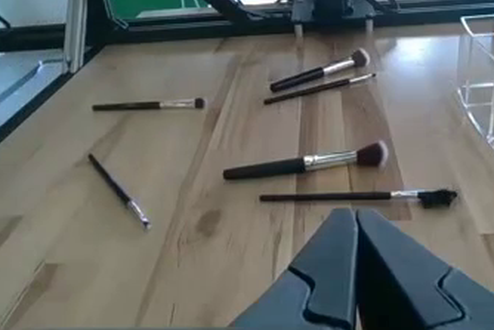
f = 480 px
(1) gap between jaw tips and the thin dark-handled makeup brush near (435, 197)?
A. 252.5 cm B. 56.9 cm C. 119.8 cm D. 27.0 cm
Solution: D.
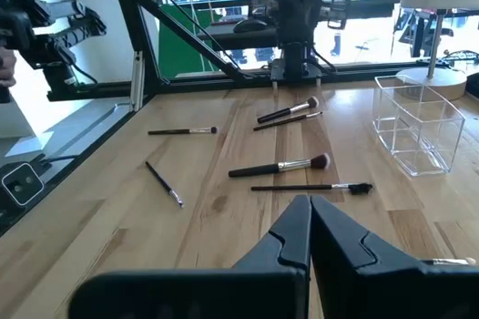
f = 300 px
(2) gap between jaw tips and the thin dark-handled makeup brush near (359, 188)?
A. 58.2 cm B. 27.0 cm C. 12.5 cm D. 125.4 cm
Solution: B.
